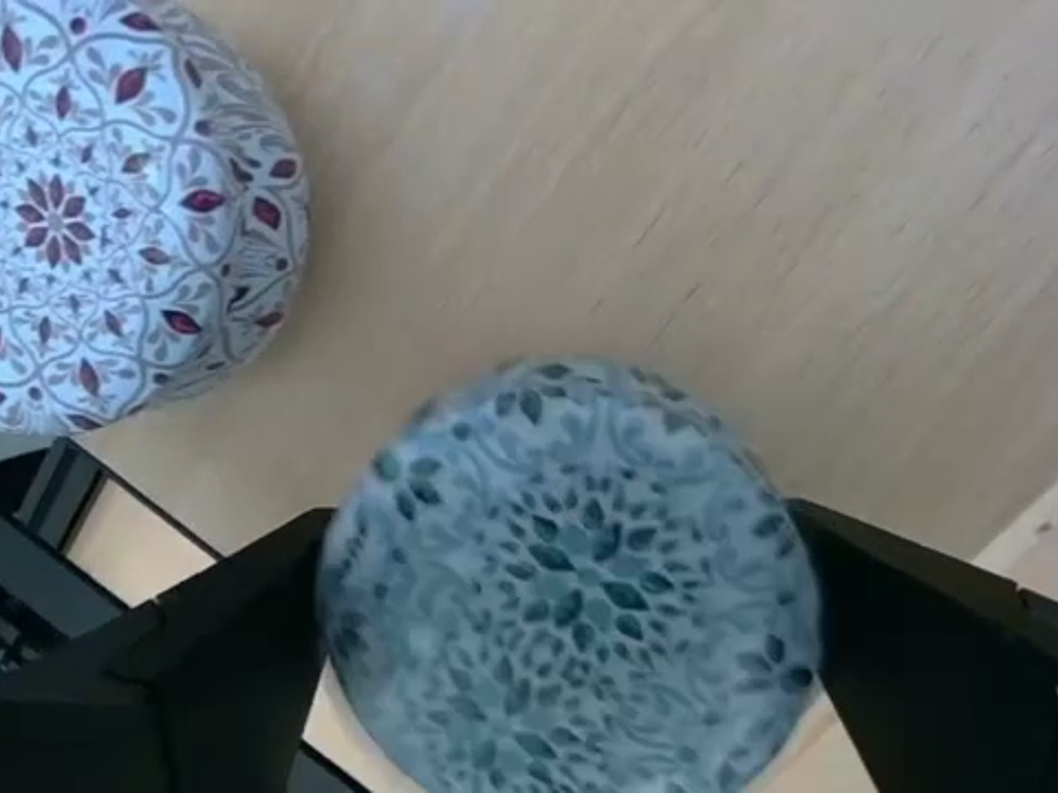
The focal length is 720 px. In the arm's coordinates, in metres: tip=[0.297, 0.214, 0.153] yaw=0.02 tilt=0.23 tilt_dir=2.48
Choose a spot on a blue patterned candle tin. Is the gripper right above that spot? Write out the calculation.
Blue patterned candle tin: pixel (571, 578)
Where the gripper would land: (552, 528)
Offset right in the image: about 0.005 m
Offset up in the image: about 0.009 m, after correcting for the viewing angle (in raw pixels, the point is below the landing spot)
Image right, in the arm's axes = (cos(yaw), sin(yaw)) = (cos(0.02), sin(0.02)) = (1.000, 0.020)
Image up, in the arm's axes = (-sin(yaw), cos(yaw)) = (-0.020, 1.000)
Move = offset right * image right + offset up * image up = 0.005 * (1.000, 0.020) + 0.009 * (-0.020, 1.000) = (0.005, 0.009) m
Target = tip + move = (0.297, 0.214) + (0.005, 0.009) = (0.302, 0.223) m
Length of the move = sqrt(0.005^2 + 0.009^2) = 0.010 m
Lined up (within 0.02 m)? 0.010 < 0.02, so yes
